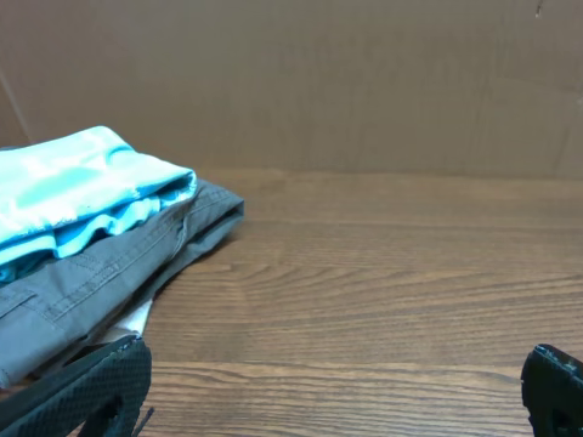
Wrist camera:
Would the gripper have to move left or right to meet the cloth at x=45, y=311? left
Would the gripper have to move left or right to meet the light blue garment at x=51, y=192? left
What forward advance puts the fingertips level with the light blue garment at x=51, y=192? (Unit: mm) around 223 millimetres
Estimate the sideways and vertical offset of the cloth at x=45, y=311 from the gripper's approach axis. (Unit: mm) 188 millimetres to the left, 90 millimetres down
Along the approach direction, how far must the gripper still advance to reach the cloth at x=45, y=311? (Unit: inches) around 5.0 inches
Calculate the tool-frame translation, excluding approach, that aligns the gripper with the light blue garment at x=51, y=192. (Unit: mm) 234 millimetres to the left, 47 millimetres down
